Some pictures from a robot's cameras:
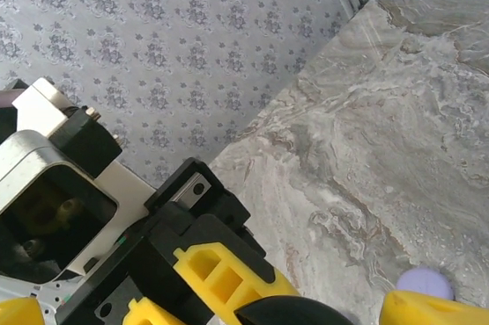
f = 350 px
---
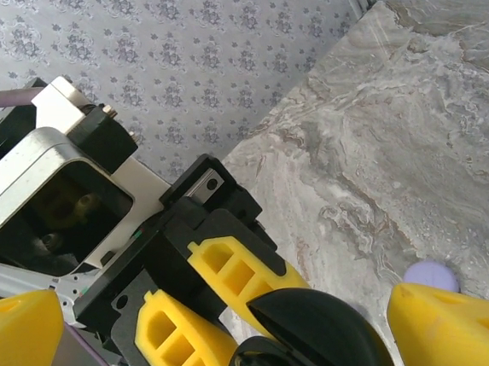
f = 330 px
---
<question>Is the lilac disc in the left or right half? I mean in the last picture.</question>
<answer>Right.</answer>
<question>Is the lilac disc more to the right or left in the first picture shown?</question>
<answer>Right.</answer>
